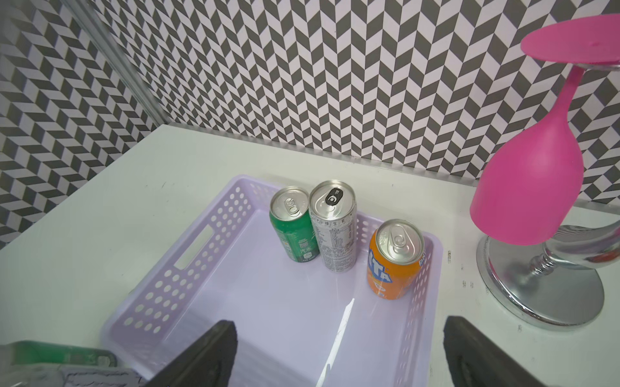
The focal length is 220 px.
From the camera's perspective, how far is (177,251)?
309 mm

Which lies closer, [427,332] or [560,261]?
[427,332]

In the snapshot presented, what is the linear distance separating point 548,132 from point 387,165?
1.012 feet

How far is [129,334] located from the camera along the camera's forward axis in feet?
0.88

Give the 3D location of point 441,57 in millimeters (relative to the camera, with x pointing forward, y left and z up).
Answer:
(317, -171, 198)

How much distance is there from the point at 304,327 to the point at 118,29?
0.71 metres

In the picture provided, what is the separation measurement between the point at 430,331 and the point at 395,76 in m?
0.34

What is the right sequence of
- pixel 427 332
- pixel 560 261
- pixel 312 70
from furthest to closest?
1. pixel 312 70
2. pixel 560 261
3. pixel 427 332

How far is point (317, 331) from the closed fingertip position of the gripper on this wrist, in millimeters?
236

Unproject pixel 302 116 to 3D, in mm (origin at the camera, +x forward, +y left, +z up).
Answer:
(479, 49, 177)

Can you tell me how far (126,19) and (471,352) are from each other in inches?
29.22

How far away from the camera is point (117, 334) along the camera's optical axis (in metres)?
0.26

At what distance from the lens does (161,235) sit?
40.6cm

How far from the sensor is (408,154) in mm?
449

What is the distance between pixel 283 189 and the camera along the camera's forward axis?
291mm

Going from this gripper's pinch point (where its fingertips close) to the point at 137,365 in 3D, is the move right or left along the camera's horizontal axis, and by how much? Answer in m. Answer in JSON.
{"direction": "left", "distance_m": 0.203}

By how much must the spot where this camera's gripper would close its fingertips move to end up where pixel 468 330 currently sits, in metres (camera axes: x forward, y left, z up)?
(-0.014, -0.048, 0.007)

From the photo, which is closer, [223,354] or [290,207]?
[223,354]

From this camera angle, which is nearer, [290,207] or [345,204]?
[345,204]

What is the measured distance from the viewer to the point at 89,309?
0.34m

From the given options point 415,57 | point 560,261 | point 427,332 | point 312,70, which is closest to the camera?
point 427,332

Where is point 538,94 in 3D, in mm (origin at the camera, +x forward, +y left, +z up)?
(307, -302, 144)

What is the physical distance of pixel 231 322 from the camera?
0.09 meters

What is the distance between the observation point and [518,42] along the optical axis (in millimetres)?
278

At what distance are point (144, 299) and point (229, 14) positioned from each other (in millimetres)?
443

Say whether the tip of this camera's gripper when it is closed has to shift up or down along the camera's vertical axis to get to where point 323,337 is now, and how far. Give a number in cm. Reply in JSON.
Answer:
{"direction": "down", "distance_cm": 12.1}

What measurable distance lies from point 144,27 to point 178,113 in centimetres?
19.8
